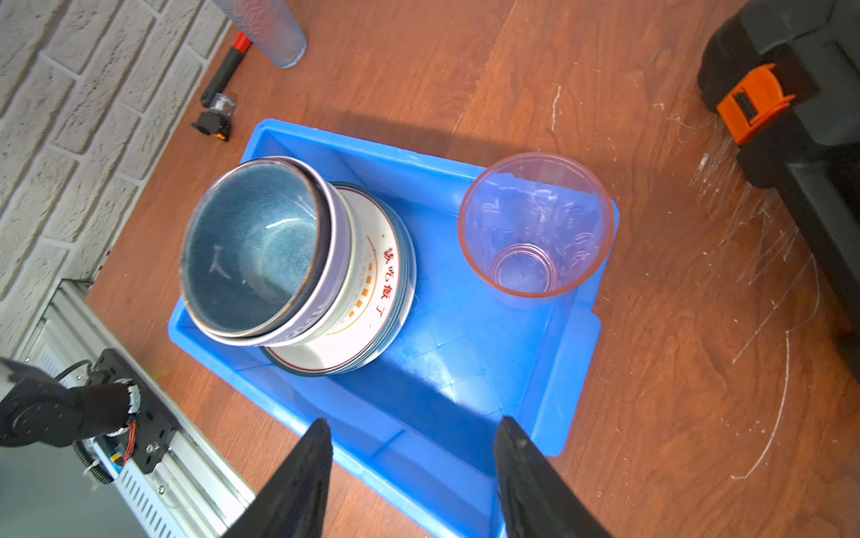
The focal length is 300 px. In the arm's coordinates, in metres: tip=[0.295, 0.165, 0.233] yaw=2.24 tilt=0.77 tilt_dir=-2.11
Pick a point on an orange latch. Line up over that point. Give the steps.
Orange latch: at (754, 103)
Spot straight below the gripper: (481, 370)
Gap right in the image ≈ 0.223 m
Gap up in the image ≈ 0.192 m
Image right, in the arm's axes = (cos(yaw), sin(yaw)) = (cos(2.24), sin(2.24)) = (-0.620, 0.784)
Image up, in the arm's axes = (-sin(yaw), cos(yaw)) = (-0.784, -0.620)
Move = gap right × image right + gap up × image up = 0.223 × (-0.620, 0.784) + 0.192 × (-0.784, -0.620) = (-0.289, 0.056) m
Goal = tip + move = (0.295, 0.165) + (-0.289, 0.056) = (0.006, 0.221) m
Length of the move = √((-0.289)² + 0.056²) = 0.294 m
Lined up before the move (within 0.02 m)? 0.294 ≥ 0.02, so no
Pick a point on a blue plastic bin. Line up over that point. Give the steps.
Blue plastic bin: at (479, 361)
Spot straight below the gripper: (481, 370)
Gap right in the image ≈ -0.002 m
Gap up in the image ≈ 0.008 m
Image right, in the arm's axes = (cos(yaw), sin(yaw)) = (cos(2.24), sin(2.24)) = (-0.620, 0.784)
Image up, in the arm's axes = (-sin(yaw), cos(yaw)) = (-0.784, -0.620)
Move = gap right × image right + gap up × image up = -0.002 × (-0.620, 0.784) + 0.008 × (-0.784, -0.620) = (-0.005, -0.007) m
Goal = tip + move = (0.295, 0.165) + (-0.005, -0.007) = (0.290, 0.158) m
Length of the move = √((-0.005)² + (-0.007)²) = 0.009 m
Lined up before the move (within 0.02 m)? 0.009 < 0.02, so yes
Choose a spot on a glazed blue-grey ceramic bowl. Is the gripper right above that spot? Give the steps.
Glazed blue-grey ceramic bowl: at (258, 234)
Spot straight below the gripper: (481, 370)
Gap right in the image ≈ -0.209 m
Gap up in the image ≈ 0.128 m
Image right, in the arm's axes = (cos(yaw), sin(yaw)) = (cos(2.24), sin(2.24)) = (-0.620, 0.784)
Image up, in the arm's axes = (-sin(yaw), cos(yaw)) = (-0.784, -0.620)
Move = gap right × image right + gap up × image up = -0.209 × (-0.620, 0.784) + 0.128 × (-0.784, -0.620) = (0.029, -0.243) m
Goal = tip + move = (0.295, 0.165) + (0.029, -0.243) = (0.324, -0.078) m
Length of the move = √(0.029² + (-0.243)²) = 0.245 m
Lined up (within 0.02 m)? 0.245 ≥ 0.02, so no
